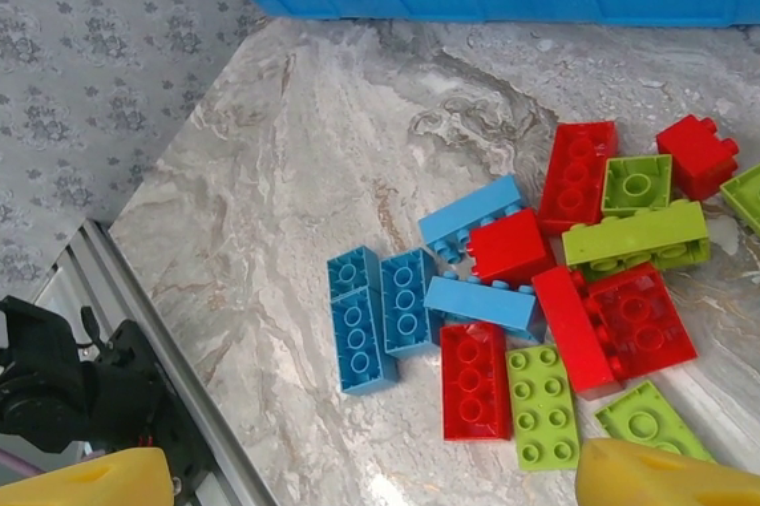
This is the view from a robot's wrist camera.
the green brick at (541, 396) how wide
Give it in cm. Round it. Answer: Probably around 3 cm.
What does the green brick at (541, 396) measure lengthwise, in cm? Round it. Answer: My estimate is 6 cm.
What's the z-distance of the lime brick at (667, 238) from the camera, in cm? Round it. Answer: 25 cm from the camera.
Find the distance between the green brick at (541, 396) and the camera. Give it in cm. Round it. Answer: 27 cm from the camera.
